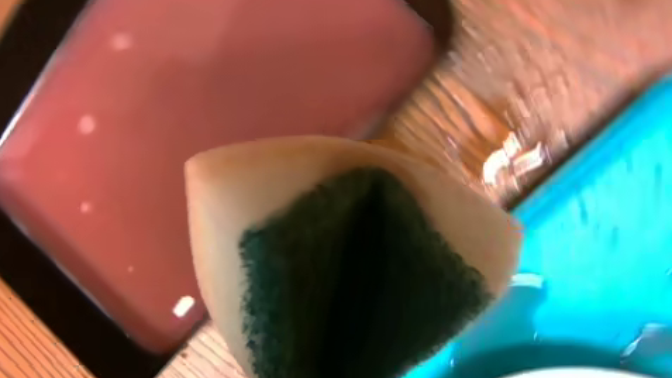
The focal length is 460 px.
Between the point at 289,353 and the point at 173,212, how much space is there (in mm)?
222

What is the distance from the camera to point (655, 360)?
235mm

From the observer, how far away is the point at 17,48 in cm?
24.7

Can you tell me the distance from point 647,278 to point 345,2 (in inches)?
8.06

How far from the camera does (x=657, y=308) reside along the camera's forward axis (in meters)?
0.233

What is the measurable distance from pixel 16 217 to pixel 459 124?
281mm

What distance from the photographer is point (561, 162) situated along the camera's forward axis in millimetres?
238

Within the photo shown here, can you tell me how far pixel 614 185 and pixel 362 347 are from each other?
210mm

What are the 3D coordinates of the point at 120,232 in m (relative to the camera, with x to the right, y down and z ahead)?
(-0.134, 0.027, 0.275)

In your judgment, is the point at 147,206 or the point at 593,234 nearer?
the point at 593,234

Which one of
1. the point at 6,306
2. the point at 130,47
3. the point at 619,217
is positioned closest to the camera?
the point at 619,217

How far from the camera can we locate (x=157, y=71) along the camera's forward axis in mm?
262

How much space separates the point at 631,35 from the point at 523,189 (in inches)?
3.37

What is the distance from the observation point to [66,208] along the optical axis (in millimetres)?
279

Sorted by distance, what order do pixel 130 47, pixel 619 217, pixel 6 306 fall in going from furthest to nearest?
1. pixel 6 306
2. pixel 130 47
3. pixel 619 217

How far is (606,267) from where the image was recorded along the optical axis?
0.235 m

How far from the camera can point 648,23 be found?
0.227 meters

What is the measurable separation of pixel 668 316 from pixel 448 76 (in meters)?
0.161

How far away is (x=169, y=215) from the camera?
10.60 inches

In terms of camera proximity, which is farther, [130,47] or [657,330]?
[130,47]

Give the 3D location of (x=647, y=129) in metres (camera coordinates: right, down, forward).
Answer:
(0.147, -0.028, 0.227)

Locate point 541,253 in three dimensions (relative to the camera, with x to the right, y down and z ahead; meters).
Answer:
(0.105, 0.033, 0.239)

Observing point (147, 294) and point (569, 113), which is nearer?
point (569, 113)
